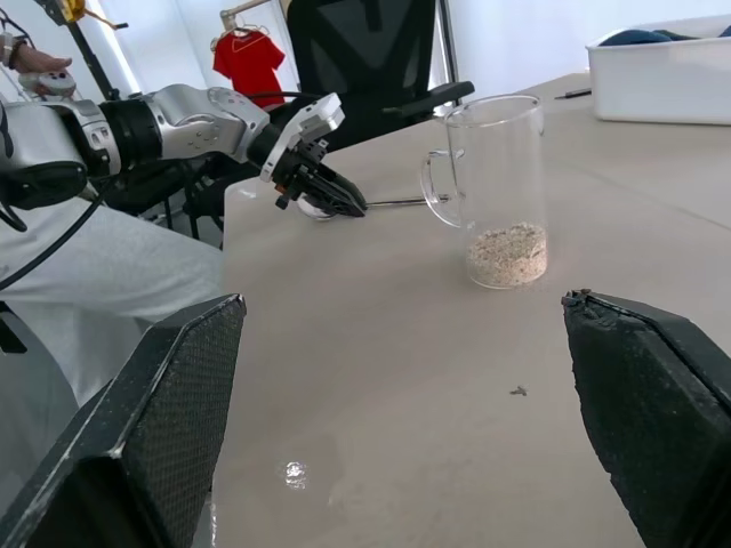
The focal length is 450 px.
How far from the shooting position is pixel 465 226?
0.323 meters

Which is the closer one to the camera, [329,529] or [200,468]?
[200,468]

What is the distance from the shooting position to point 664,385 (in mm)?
64

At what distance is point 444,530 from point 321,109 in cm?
35.0

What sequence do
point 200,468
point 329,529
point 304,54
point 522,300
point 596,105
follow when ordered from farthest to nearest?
point 304,54 > point 596,105 > point 522,300 > point 329,529 > point 200,468

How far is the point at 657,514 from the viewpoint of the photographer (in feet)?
0.221

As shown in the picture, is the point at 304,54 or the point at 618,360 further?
the point at 304,54

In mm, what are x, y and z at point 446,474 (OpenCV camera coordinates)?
(38, 89, 198)

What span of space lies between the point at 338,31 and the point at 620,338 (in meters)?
1.242

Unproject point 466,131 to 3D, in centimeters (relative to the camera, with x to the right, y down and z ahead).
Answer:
(6.5, -8.6, 27.2)

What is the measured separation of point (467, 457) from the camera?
0.202 m

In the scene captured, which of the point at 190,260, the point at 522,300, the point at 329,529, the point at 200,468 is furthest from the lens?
the point at 190,260

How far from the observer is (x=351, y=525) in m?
0.192

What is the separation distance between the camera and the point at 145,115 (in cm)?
37.7

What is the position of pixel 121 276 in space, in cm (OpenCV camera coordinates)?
(-38.5, 0.5, 72.5)

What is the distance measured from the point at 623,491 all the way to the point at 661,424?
19mm

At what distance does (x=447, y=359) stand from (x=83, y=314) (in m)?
0.864

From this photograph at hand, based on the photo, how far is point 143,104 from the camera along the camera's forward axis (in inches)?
14.99

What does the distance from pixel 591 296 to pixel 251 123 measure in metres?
0.401

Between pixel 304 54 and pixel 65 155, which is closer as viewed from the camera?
pixel 65 155

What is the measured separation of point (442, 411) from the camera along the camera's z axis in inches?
8.95

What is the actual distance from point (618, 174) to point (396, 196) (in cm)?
21.3

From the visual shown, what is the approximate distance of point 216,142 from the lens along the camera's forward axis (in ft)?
1.385
